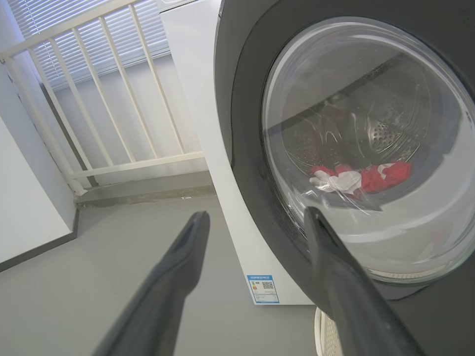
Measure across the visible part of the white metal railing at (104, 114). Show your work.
Physical size: about 69.7 cm
Opposite edges: (66, 21), (127, 169)
Size in the image = sqrt((127 - 66)^2 + (169 - 21)^2) = 160 px
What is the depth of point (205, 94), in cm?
40.1
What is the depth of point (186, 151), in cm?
122.2
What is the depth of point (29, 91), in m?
1.064
